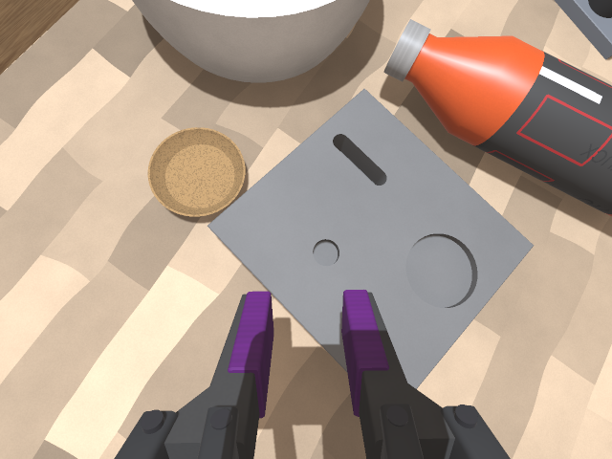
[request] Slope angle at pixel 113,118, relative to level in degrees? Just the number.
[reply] 0
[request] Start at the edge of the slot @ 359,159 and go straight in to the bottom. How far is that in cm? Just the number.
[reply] 1.9
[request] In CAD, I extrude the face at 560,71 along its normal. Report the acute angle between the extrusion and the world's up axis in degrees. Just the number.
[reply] 9
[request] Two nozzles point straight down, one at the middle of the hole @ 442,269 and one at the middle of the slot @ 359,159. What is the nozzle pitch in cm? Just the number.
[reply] 7.5
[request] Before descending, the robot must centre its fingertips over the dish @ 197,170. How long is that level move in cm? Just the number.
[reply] 9.6
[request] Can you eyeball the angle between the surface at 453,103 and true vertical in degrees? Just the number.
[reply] 14
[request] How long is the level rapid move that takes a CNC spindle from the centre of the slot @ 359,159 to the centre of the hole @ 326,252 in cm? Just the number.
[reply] 5.6
